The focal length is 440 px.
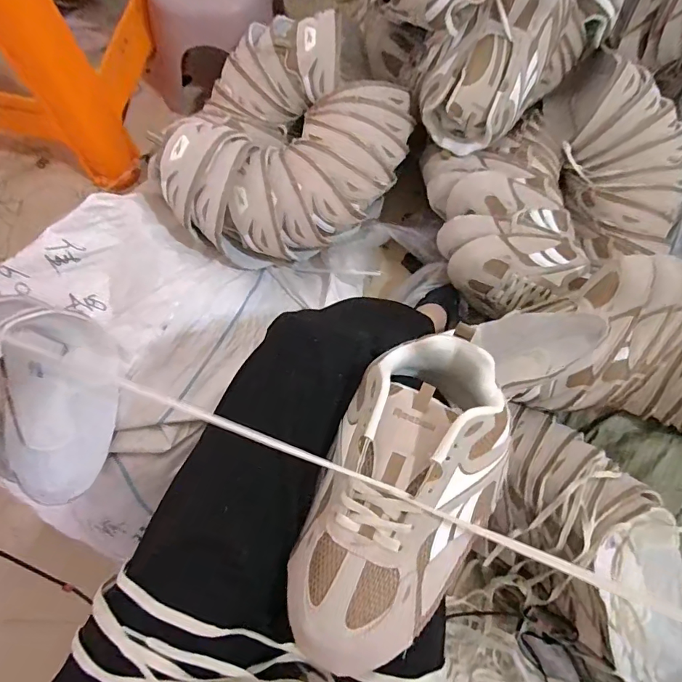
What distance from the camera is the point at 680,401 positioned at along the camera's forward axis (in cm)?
59.4

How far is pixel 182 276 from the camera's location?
697 millimetres

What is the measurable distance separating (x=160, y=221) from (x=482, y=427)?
59.7 centimetres

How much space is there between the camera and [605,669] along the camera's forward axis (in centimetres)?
53.5

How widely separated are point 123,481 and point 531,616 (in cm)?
58.4

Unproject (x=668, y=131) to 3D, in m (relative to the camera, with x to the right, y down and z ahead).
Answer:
(0.502, -0.317, 0.711)

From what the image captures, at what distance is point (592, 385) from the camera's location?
57.4 cm

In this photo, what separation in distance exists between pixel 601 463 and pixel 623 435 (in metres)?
0.144

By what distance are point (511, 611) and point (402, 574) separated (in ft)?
1.411

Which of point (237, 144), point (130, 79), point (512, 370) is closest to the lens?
point (512, 370)

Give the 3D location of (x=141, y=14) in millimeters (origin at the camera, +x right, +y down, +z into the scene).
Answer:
(-344, -557, 804)

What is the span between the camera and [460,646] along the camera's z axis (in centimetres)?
60.8

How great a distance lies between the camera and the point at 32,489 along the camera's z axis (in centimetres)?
48.5

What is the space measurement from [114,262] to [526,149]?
667mm

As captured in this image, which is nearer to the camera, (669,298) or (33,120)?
(669,298)

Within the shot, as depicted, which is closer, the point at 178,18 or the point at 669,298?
the point at 669,298

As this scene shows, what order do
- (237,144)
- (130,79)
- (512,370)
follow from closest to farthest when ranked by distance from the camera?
1. (512,370)
2. (237,144)
3. (130,79)

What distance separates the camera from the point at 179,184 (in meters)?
0.625

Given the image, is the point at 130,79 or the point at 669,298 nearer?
the point at 669,298

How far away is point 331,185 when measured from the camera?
2.159 ft

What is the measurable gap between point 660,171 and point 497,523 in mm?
595

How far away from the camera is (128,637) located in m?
0.309

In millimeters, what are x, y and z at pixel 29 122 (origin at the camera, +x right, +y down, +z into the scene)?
(-599, -415, 878)
